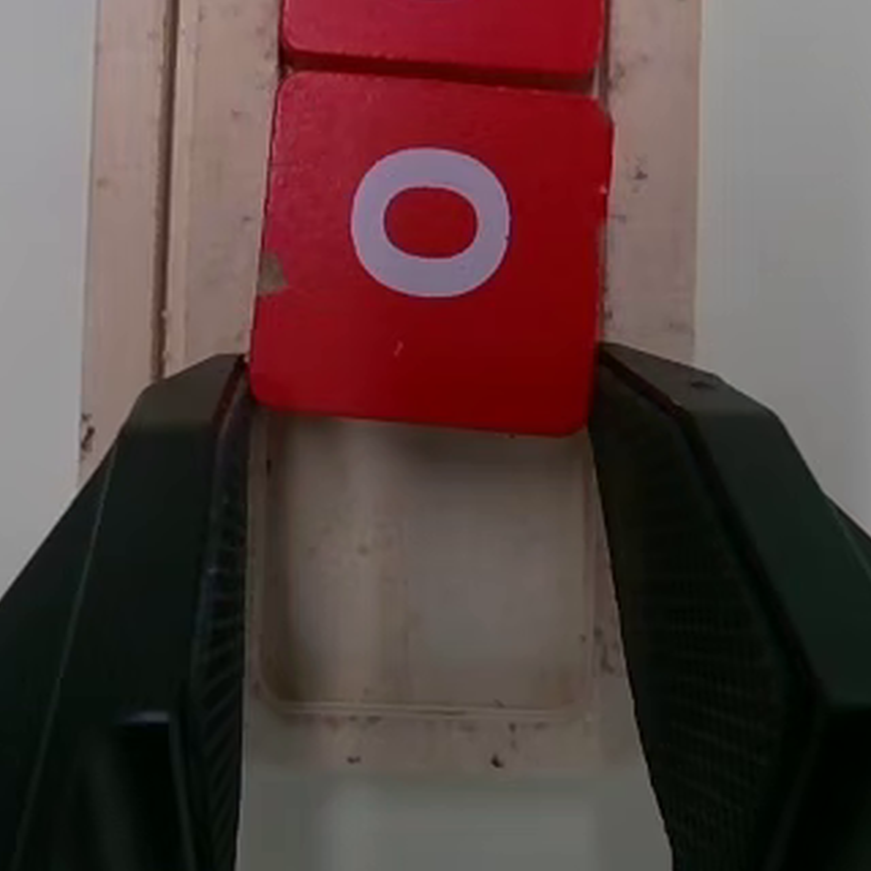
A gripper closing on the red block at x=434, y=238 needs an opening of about 1.2 in.
